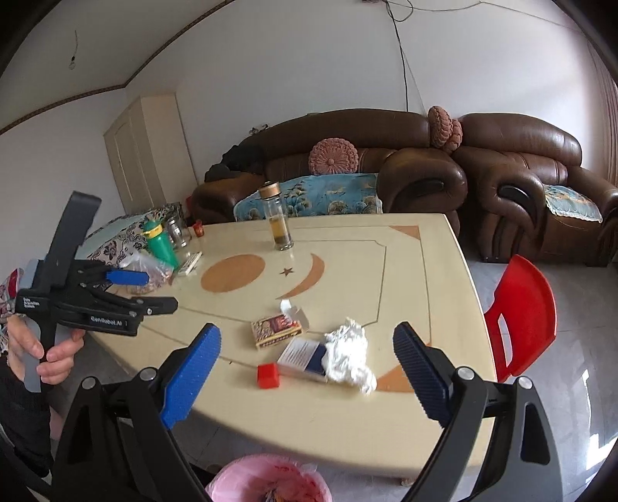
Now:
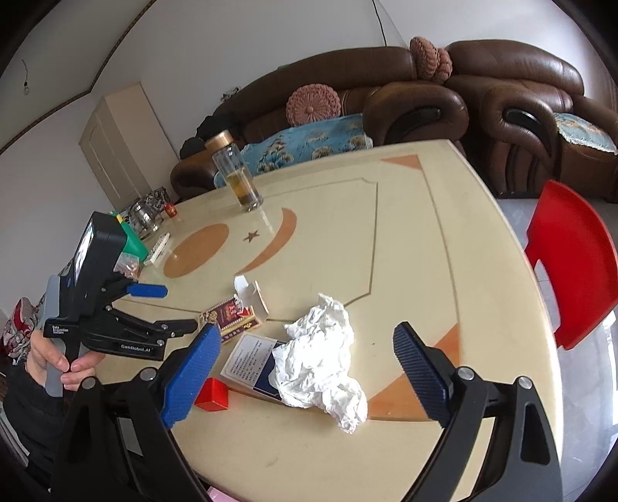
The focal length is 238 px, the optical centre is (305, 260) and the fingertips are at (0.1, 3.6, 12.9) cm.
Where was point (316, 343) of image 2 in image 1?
[347, 344]
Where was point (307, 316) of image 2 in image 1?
[338, 330]
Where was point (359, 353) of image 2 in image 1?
[370, 353]
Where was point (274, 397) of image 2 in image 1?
[319, 374]
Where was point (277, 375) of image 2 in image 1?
[329, 357]
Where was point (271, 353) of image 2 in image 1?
[316, 349]
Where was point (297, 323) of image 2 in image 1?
[332, 334]
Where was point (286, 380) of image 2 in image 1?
[332, 361]
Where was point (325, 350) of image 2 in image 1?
[353, 348]
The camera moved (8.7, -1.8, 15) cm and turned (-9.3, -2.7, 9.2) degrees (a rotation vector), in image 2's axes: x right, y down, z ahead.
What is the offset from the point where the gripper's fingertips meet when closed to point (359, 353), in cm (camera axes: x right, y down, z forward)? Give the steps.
Match in image 1: (370, 353)
Lens distortion: too large to triangulate
Depth by eye ≈ 22.0 cm
Right of the camera ≈ 5.3 cm
Down from the camera ≈ 9.2 cm
From the fingertips = (right, down, depth) - fingertips = (5.3, 9.2, 22.0) - (0.1, 3.6, 12.9) = (5.2, 5.6, 9.1) cm
Would the fingertips close on that exact spot? no
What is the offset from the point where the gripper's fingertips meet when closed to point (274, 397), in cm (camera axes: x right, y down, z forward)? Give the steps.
Match in image 1: (319, 374)
Lens distortion: large, but it mostly cancels out here
Corrected for the turn = (319, 374) rotated by (9.3, 2.7, -9.2) degrees = (343, 326)
Shift in y = 326 - 397 = -71 px
Pixels from centre = 326 - 260 = 66 px
Depth = (focal length · move down - pixels from centre · move ahead) / shift = (238 · (-1.8) - 66 · 15) / (-71) = (-428.4 - 990) / (-71) = -1418.4 / (-71) = 20.0 cm
Right of the camera ≈ -3.1 cm
Down from the camera ≈ 13.1 cm
From the fingertips = (right, down, depth) - fingertips = (-3.1, 13.1, 20.0) - (0.1, 3.6, 12.9) = (-3.2, 9.5, 7.1) cm
Would the fingertips close on that exact spot? no
